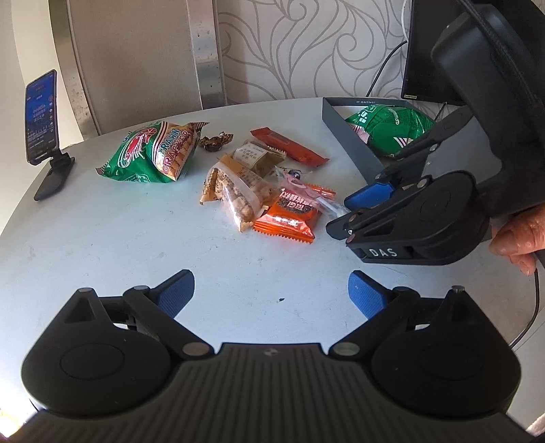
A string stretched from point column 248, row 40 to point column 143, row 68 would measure 24.4 cm.
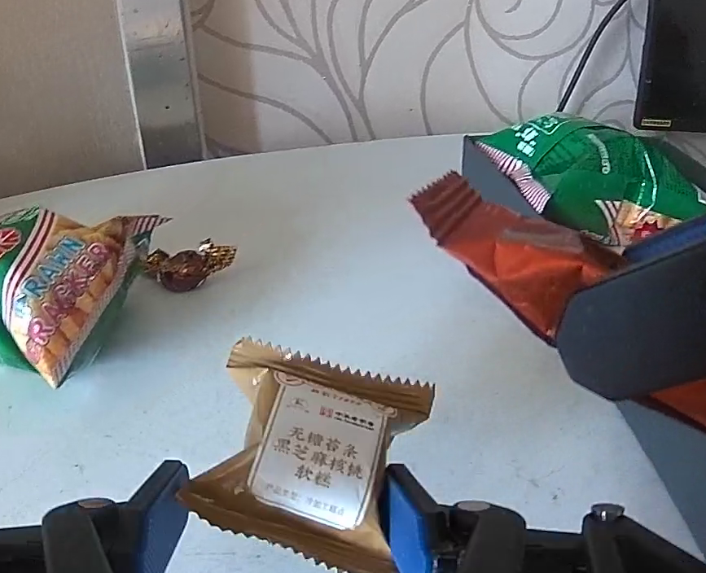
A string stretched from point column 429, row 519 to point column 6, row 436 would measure 20.0 cm.
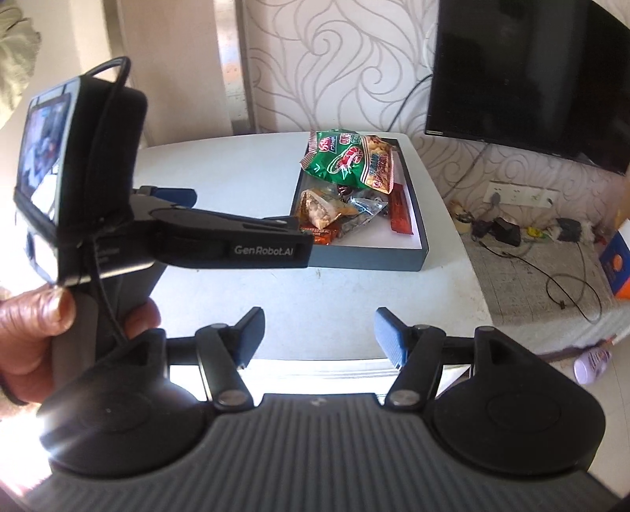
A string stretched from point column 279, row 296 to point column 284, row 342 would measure 5.9 cm.
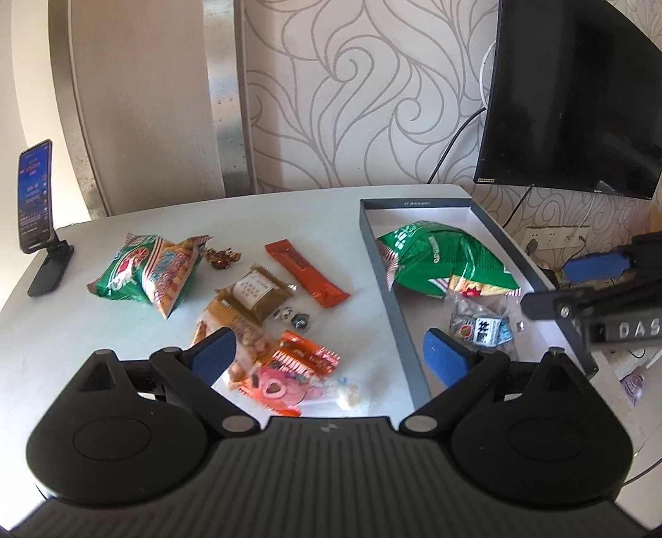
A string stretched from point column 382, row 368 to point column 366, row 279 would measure 11.4 cm.
